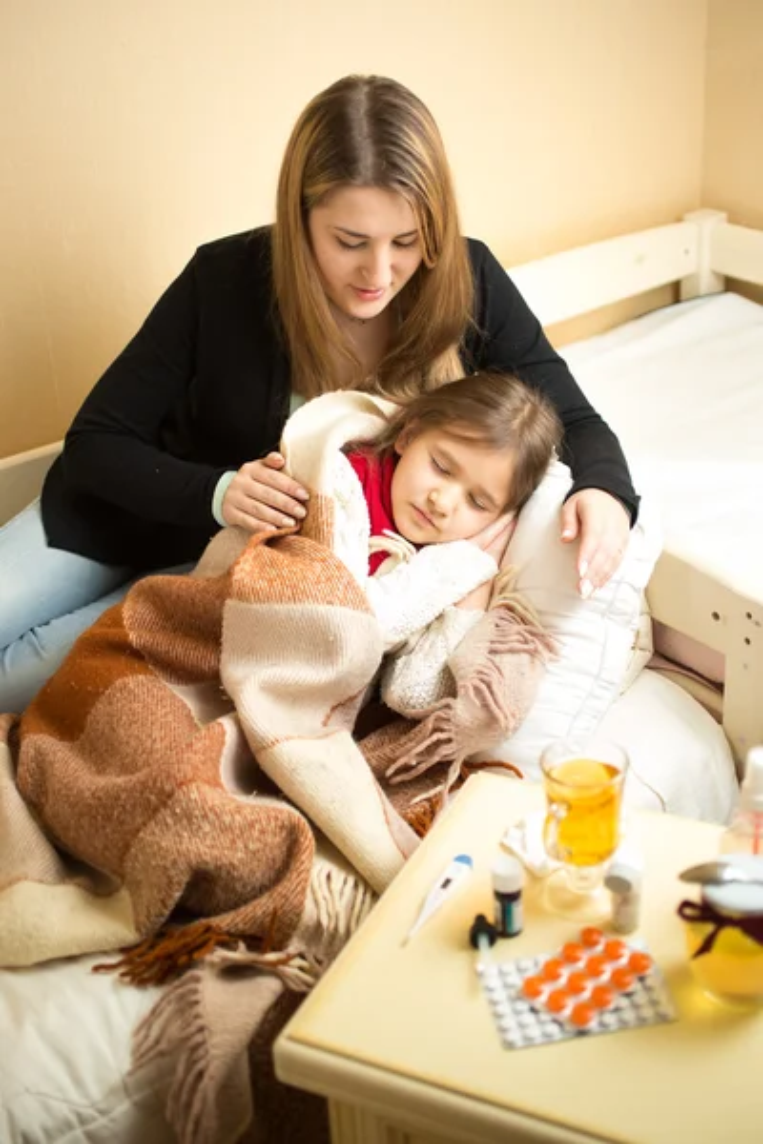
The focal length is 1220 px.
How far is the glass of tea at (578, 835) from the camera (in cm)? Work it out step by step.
Endpoints: (581, 744), (586, 903)
True span ≈ 13.3 cm
Span in the image = √((586 − 581)² + (903 − 744)²) = 159 px
Depth = focal length × true span ÷ span in the image = 1220 × 13.3 ÷ 159 = 102.1 cm
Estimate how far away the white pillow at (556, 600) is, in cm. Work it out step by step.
Endpoints: (566, 466), (526, 775)
True span ≈ 37.2 cm
Span in the image = √((566 − 526)² + (775 − 466)²) = 312 px
Depth = focal length × true span ÷ span in the image = 1220 × 37.2 ÷ 312 = 145.5 cm
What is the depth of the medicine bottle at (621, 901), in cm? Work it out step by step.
Endpoints: (622, 861), (622, 935)
True span ≈ 5.9 cm
Span in the image = 935 − 861 = 74 px
Depth = focal length × true span ÷ span in the image = 1220 × 5.9 ÷ 74 = 97.3 cm
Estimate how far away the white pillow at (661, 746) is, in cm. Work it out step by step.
Endpoints: (655, 670), (656, 811)
True span ≈ 17.2 cm
Span in the image = √((656 − 655)² + (811 − 670)²) = 141 px
Depth = focal length × true span ÷ span in the image = 1220 × 17.2 ÷ 141 = 148.8 cm
